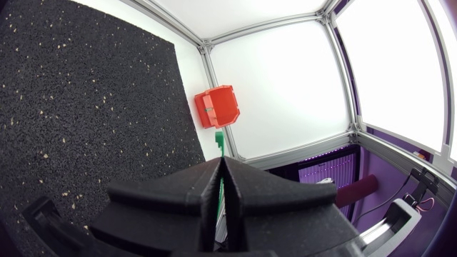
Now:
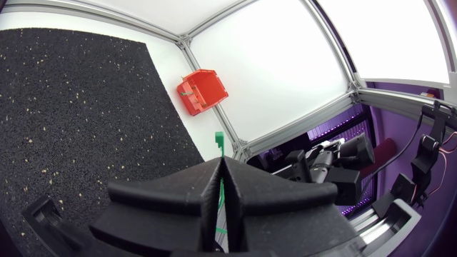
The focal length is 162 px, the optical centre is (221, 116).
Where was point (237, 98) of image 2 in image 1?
[245, 115]
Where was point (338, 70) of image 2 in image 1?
[344, 109]
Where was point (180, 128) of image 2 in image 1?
[195, 142]
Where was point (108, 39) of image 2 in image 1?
[140, 33]
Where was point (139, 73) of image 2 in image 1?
[166, 78]
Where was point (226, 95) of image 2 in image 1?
[238, 112]
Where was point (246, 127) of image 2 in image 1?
[247, 145]
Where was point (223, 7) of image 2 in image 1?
[253, 23]
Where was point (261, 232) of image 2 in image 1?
on the gripper
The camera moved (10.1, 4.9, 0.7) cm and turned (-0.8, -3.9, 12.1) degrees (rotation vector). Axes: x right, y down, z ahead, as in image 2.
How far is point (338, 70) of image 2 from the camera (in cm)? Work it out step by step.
Match in image 1: (344, 109)
Lens distortion: too large to triangulate
Estimated depth ≈ 68.7 cm
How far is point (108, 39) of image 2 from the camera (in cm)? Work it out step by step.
Match in image 1: (140, 33)
Lens distortion: too large to triangulate
Estimated depth ≈ 33.9 cm
